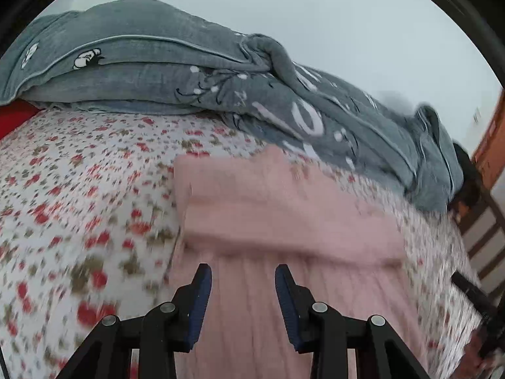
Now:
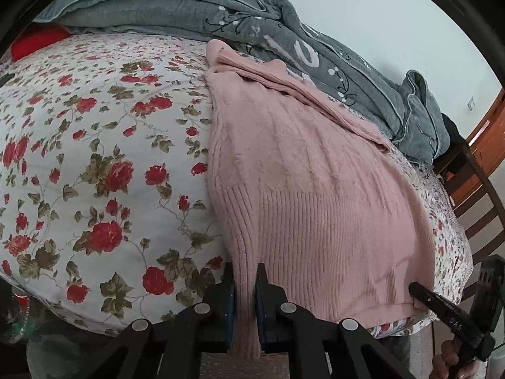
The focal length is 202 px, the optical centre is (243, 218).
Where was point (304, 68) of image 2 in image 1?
[306, 138]
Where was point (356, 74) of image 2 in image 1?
[366, 133]
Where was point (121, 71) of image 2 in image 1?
[73, 287]
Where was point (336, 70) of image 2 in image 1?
[343, 132]
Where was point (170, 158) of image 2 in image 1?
out of view
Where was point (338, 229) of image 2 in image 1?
out of view
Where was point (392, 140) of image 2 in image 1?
[403, 194]
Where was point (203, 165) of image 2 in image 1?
out of view
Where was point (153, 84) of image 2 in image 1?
hidden
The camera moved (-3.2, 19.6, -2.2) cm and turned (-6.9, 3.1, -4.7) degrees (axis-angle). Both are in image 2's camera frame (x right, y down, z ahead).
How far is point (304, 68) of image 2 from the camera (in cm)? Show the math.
Match in image 1: (306, 138)
Lens distortion: too large to triangulate
Depth by eye ~ 43.0 cm
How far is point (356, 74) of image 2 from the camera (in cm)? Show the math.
Match in image 1: (366, 133)
Lens distortion: too large to triangulate
Depth by eye ~ 42.3 cm
